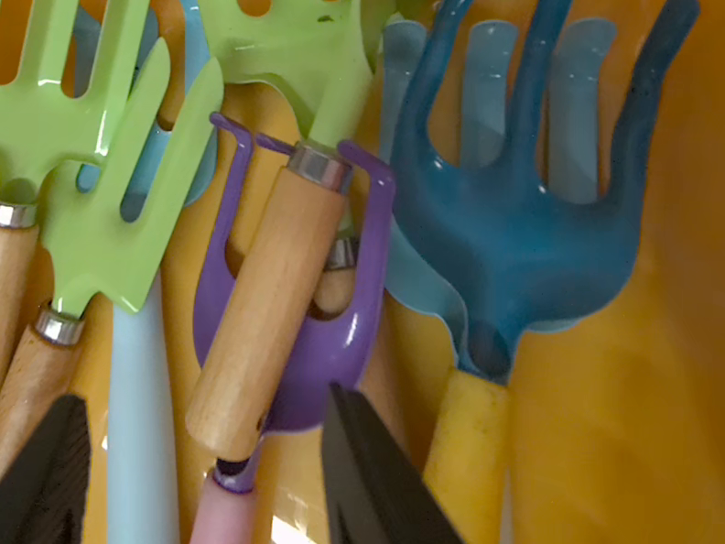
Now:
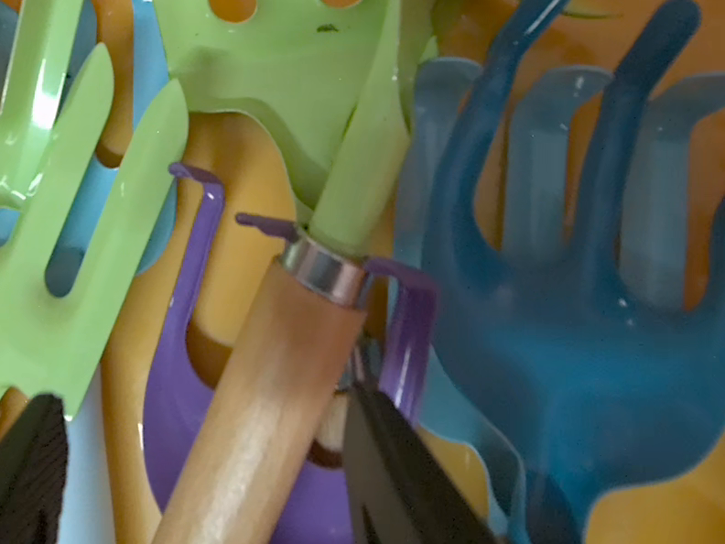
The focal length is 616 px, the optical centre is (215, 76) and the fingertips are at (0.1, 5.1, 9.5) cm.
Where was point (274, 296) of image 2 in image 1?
[281, 189]
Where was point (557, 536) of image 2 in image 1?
[493, 358]
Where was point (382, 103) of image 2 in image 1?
[352, 51]
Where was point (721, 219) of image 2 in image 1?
[618, 135]
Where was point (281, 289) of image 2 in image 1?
[286, 183]
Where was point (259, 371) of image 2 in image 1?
[270, 236]
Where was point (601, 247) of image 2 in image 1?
[526, 158]
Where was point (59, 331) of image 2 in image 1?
[129, 248]
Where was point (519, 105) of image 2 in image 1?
[464, 61]
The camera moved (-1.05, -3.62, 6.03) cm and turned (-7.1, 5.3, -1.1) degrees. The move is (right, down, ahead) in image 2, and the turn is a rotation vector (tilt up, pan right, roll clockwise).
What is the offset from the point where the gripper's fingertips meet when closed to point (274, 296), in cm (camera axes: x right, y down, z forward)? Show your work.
Same point in image 1: (281, 189)
Lens distortion: small
Without the rotation = (281, 189) rotated by (7.1, -5.3, 1.1) degrees = (222, 112)
Disparity in y = 112 - 296 = -184 px
Pixels from centre = 112 - 76 = 36 px
Depth = (focal length · move down - pixels from centre · move ahead) / disparity = (616 · (-3.62) - 36 · 6.03) / (-184) = (-2229.92 - 217.08) / (-184) = -2447 / (-184) = 13.3 cm
Right of the camera ≈ 1.3 cm
Down from the camera ≈ 4.4 cm
From the fingertips = (right, down, depth) - fingertips = (1.3, 4.4, 13.3) - (0.1, 5.1, 9.5) = (1.2, -0.7, 3.8) cm
If I closed now, would that point be between the fingertips? no
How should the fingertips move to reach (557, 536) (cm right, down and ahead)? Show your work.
Same point in image 1: (493, 358)
Lens distortion: small
Without the rotation = (493, 358) rotated by (7.1, -5.3, 1.1) degrees = (412, 267)
Disparity in y = 267 - 536 = -269 px
Pixels from centre = 267 - 76 = 191 px
Depth = (focal length · move down - pixels from centre · move ahead) / disparity = (616 · (-3.62) - 191 · 6.03) / (-269) = (-2229.92 - 1151.73) / (-269) = -3381.65 / (-269) = 12.6 cm
Right of the camera ≈ 7.0 cm
Down from the camera ≈ 8.8 cm
From the fingertips = (right, down, depth) - fingertips = (7.0, 8.8, 12.6) - (0.1, 5.1, 9.5) = (6.9, 3.7, 3.1) cm
If I closed now, would that point be between the fingertips? no
